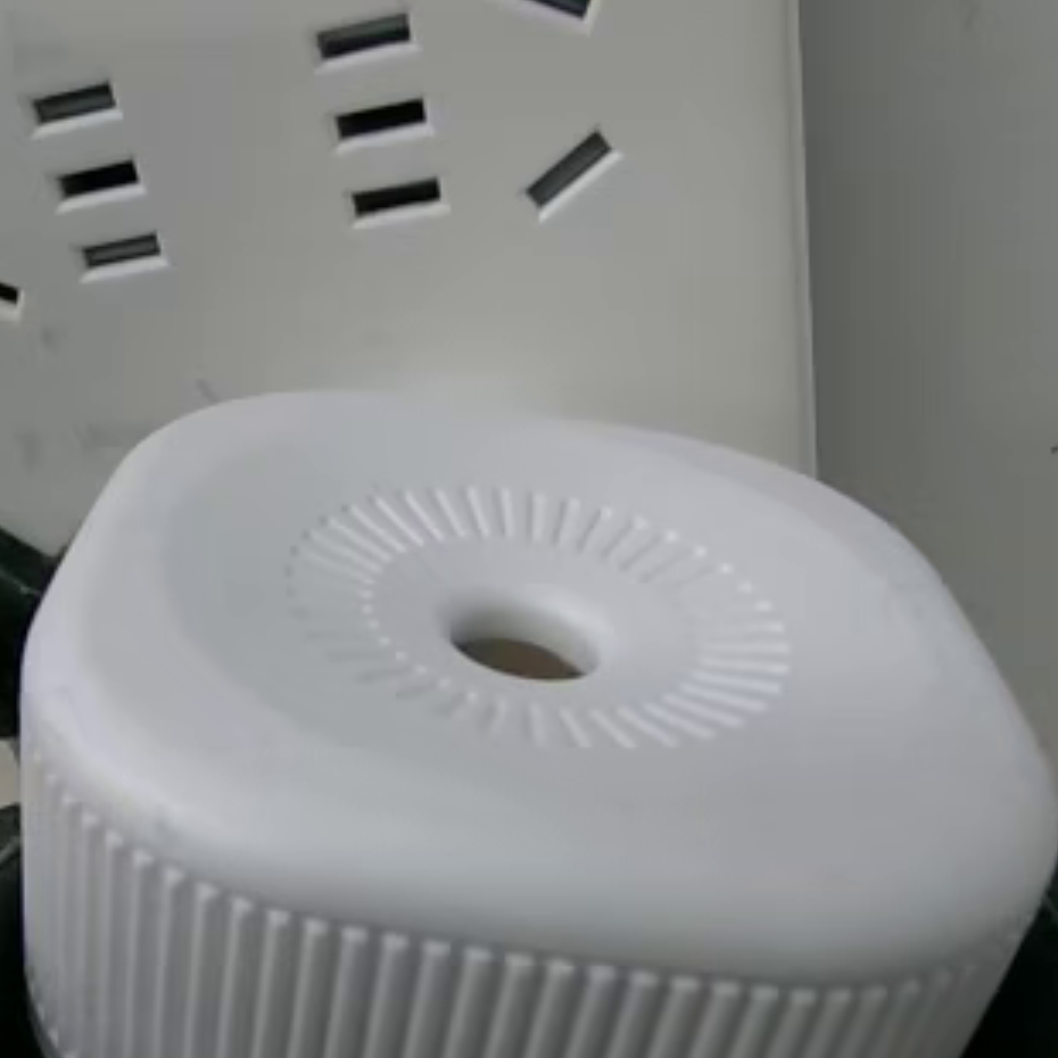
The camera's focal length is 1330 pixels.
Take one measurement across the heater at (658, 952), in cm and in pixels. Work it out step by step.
True size ~ 5.2 cm
Opposite edges: (25, 952), (1015, 952)
Size in the image = 1015 - 25 = 990 px
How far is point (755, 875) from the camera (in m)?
0.062
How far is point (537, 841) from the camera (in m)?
0.061
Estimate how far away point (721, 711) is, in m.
0.074
